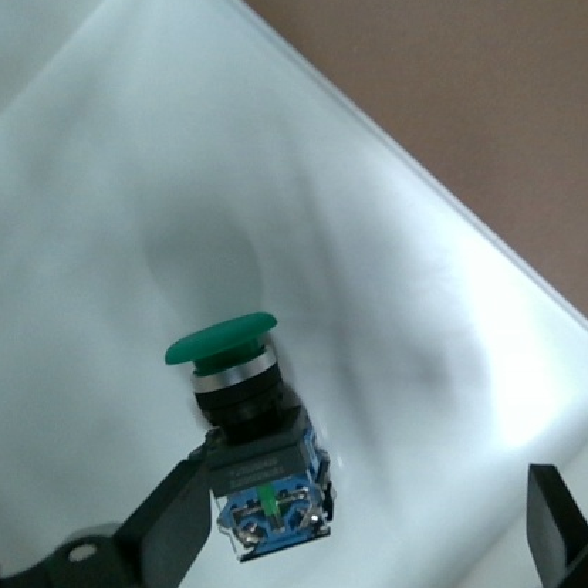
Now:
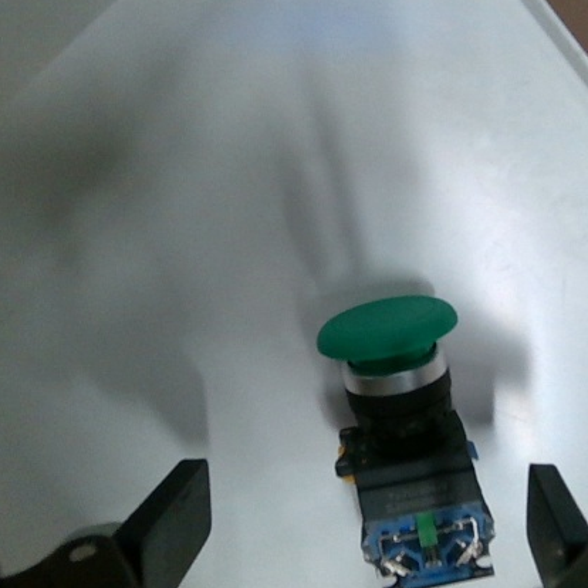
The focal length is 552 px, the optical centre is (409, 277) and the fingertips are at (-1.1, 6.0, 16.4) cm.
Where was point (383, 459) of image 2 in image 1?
[226, 444]
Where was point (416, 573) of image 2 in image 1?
[266, 539]
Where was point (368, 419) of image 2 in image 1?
[208, 412]
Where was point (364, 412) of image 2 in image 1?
[206, 407]
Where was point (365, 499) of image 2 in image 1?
[212, 478]
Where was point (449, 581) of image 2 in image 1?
[293, 544]
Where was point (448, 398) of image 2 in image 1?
[278, 387]
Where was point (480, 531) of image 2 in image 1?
[313, 498]
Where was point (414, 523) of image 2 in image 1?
[256, 495]
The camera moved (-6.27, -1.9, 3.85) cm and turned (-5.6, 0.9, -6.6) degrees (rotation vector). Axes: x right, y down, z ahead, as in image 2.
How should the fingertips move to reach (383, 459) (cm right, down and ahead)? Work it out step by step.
Same point in image 1: (226, 444)
Lens distortion: small
Without the rotation = (226, 444) rotated by (5.6, -0.9, 6.6) degrees = (206, 365)
Shift in x = 206 - 383 = -177 px
Pixels from centre = 206 - 409 = -203 px
Depth = (focal length * move right - pixels from centre * move ahead) / shift = (552 * (-6.27) - (-203) * 3.85) / (-177) = (-3461.04 - (-781.55)) / (-177) = -2679.49 / (-177) = 15.1 cm
Right of the camera = (x - centre x) * depth / focal length = (383 - 409) * 15.1 / 552 = -0.7 cm
Down from the camera = (y - centre y) * depth / focal length = (459 - 277) * 15.1 / 552 = 5.0 cm
Offset = (right, down, depth) - fingertips = (-0.7, 5.0, 15.1) - (-1.1, 6.0, 16.4) = (0.4, -1.0, -1.3) cm
Would closing now pinch that exact spot? maybe
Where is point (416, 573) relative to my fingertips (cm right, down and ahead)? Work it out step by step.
Same point in image 1: (266, 539)
Lens distortion: small
Without the rotation = (266, 539) rotated by (5.6, -0.9, 6.6) degrees = (237, 459)
Shift in x = 237 - 416 = -179 px
Pixels from centre = 237 - 409 = -172 px
Depth = (focal length * move right - pixels from centre * move ahead) / shift = (552 * (-6.27) - (-172) * 3.85) / (-179) = (-3461.04 - (-662.2)) / (-179) = -2798.84 / (-179) = 15.6 cm
Right of the camera = (x - centre x) * depth / focal length = (416 - 409) * 15.6 / 552 = 0.2 cm
Down from the camera = (y - centre y) * depth / focal length = (573 - 277) * 15.6 / 552 = 8.4 cm
Offset = (right, down, depth) - fingertips = (0.2, 8.4, 15.6) - (-1.1, 6.0, 16.4) = (1.3, 2.4, -0.8) cm
Would closing now pinch that exact spot? no
